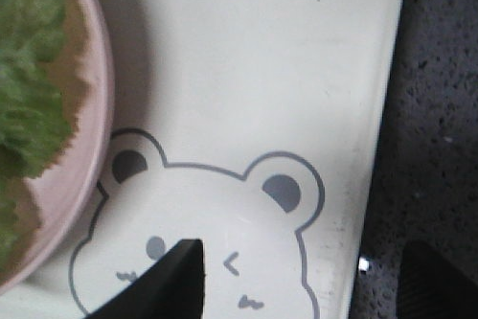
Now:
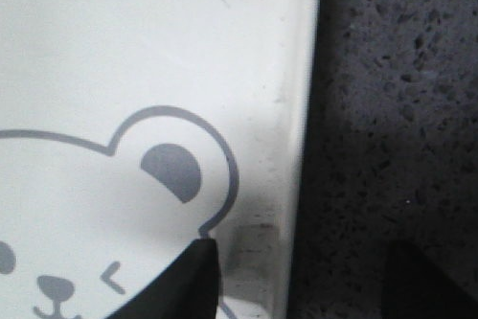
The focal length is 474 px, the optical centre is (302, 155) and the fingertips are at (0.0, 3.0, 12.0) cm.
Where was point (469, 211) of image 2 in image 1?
[474, 226]
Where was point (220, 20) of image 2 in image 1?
[323, 103]
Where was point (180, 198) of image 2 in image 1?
[284, 210]
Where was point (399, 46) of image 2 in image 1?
[430, 122]
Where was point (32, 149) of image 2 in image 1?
[192, 175]
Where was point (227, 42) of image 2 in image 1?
[326, 115]
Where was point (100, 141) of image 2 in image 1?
[238, 171]
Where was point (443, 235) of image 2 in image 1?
[456, 241]
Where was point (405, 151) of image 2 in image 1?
[432, 186]
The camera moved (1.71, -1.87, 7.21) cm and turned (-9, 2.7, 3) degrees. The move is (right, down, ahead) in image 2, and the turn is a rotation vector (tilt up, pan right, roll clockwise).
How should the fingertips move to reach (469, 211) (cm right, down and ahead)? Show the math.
In image 1: (474, 226)
Lens distortion: small
Without the rotation = (474, 226) rotated by (9, -2.7, -3) degrees = (449, 142)
Shift in y = 142 - 211 = -69 px
Pixels from centre = 142 - 155 = -13 px
Depth = (focal length × move down - pixels from centre × move ahead) / shift = (474 × (-1.87) - (-13) × 7.21) / (-69) = (-886.38 - (-93.73)) / (-69) = -792.65 / (-69) = 11.5 cm
Right of the camera = (x - centre x) × depth / focal length = (469 - 302) × 11.5 / 474 = 4.1 cm
Down from the camera = (y - centre y) × depth / focal length = (211 - 155) × 11.5 / 474 = 1.4 cm
Offset = (right, down, depth) - fingertips = (4.1, 1.4, 11.5) - (0.0, 3.0, 12.0) = (4.1, -1.6, -0.5) cm
Between the fingers? no
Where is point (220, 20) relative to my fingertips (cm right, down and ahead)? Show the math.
In image 1: (323, 103)
Lens distortion: small
Without the rotation = (323, 103) rotated by (9, -2.7, -3) degrees = (296, 25)
Shift in x = 296 - 220 = 76 px
Pixels from centre = 296 - 302 = -6 px
Depth = (focal length × move right - pixels from centre × move ahead) / shift = (474 × 1.71 - (-6) × 7.21) / 76 = (810.54 - (-43.26)) / 76 = 853.8 / 76 = 11.2 cm
Right of the camera = (x - centre x) × depth / focal length = (220 - 302) × 11.2 / 474 = -1.9 cm
Down from the camera = (y - centre y) × depth / focal length = (20 - 155) × 11.2 / 474 = -3.2 cm
Offset = (right, down, depth) - fingertips = (-1.9, -3.2, 11.2) - (0.0, 3.0, 12.0) = (-1.9, -6.2, -0.8) cm
Between the fingers? no
